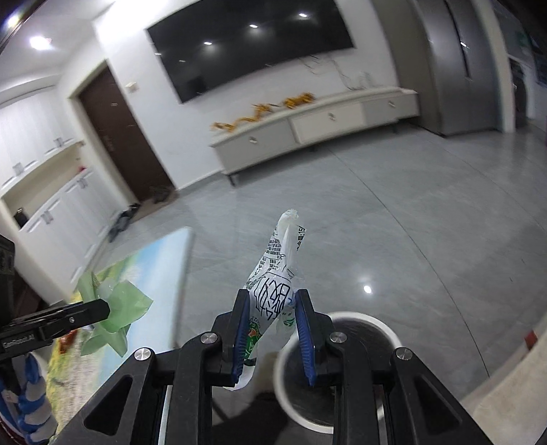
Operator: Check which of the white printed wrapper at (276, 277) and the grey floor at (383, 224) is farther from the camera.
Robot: The grey floor is further away.
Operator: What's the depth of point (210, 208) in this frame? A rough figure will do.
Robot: 1.7m, roughly.
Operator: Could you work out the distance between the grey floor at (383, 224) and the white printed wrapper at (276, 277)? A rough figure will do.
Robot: ~1.0m
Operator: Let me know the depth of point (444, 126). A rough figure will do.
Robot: Point (444, 126) sits about 1.3m away.
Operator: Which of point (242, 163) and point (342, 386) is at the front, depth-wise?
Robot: Point (342, 386) is nearer.
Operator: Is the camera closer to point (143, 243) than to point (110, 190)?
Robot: Yes.
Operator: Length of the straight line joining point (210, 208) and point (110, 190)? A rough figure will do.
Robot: They're about 1.9m apart.
